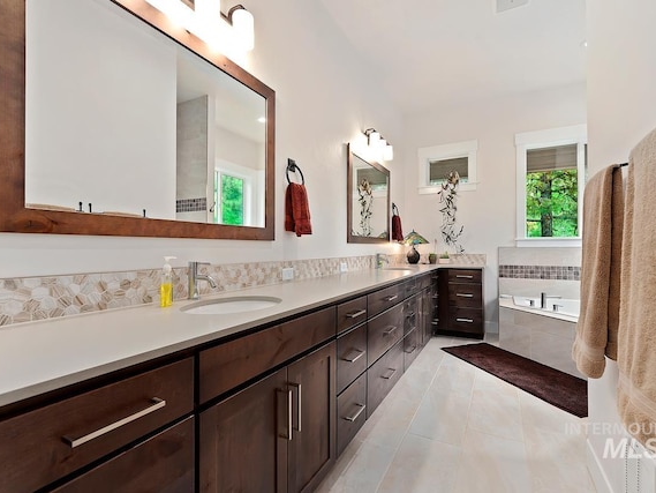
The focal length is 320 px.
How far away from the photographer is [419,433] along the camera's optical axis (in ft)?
6.14

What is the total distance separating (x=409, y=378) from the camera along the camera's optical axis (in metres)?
2.65

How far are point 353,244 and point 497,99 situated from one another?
288 centimetres

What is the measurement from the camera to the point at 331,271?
2.64 m

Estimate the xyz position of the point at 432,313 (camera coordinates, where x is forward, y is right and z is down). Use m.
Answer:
(3.68, 1.23, 0.78)

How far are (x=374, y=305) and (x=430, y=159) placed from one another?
3225mm

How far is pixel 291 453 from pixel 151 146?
4.37 ft

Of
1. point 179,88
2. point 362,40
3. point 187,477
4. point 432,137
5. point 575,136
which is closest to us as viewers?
point 187,477

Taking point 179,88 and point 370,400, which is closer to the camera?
point 179,88

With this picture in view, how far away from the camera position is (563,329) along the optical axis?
278 cm

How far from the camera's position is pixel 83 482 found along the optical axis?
2.03ft

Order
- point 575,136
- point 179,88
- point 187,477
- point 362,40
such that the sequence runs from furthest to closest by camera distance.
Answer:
1. point 575,136
2. point 362,40
3. point 179,88
4. point 187,477

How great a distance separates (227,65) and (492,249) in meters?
3.69

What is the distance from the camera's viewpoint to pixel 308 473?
50.6 inches

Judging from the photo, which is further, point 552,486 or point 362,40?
point 362,40

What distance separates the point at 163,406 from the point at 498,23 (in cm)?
350

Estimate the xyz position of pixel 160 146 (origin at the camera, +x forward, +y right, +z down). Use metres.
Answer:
(1.39, -0.71, -0.43)

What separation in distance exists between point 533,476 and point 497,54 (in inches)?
138

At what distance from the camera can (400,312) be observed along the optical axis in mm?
2459

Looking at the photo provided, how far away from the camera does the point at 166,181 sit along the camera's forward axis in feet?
4.64

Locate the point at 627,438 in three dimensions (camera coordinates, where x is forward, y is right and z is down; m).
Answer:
(1.11, 1.08, 0.69)

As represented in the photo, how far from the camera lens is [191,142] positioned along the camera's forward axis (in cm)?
152

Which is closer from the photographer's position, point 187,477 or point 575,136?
point 187,477
